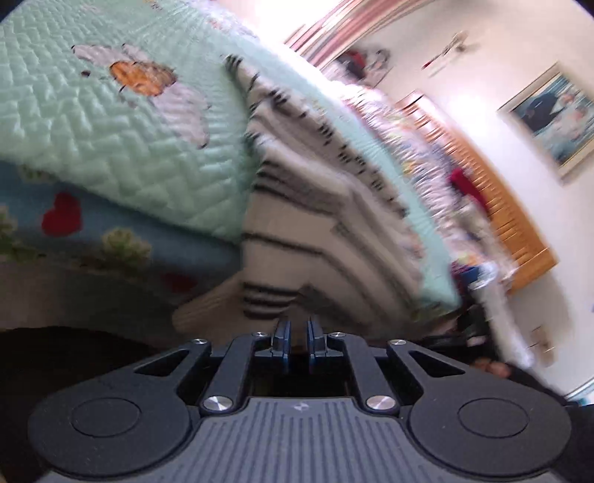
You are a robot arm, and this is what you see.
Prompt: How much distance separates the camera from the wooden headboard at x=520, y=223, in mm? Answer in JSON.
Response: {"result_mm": 1278}

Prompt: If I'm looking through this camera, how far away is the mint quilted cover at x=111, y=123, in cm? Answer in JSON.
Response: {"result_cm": 13.8}

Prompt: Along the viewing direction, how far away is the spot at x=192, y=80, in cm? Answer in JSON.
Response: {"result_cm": 26.6}

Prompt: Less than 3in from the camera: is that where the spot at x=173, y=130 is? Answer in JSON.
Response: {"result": false}

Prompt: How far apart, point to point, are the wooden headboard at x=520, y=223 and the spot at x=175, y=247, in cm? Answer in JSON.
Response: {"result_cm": 179.6}

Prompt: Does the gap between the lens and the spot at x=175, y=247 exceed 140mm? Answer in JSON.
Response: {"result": true}

